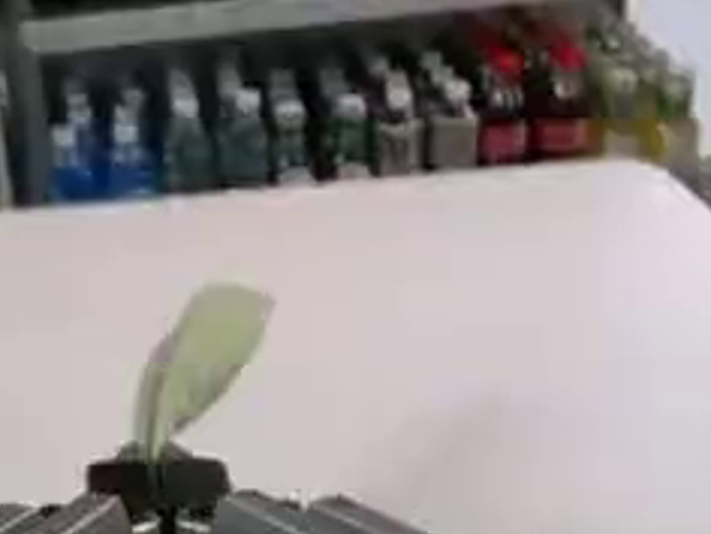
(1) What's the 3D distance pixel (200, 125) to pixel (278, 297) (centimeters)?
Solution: 89.0 cm
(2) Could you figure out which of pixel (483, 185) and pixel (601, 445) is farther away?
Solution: Pixel (483, 185)
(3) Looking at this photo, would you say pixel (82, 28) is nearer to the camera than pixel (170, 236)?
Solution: No
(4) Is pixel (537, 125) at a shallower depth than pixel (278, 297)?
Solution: No
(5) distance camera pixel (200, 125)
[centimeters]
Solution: 133.6 cm
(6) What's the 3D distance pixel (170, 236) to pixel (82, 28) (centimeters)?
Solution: 73.8 cm
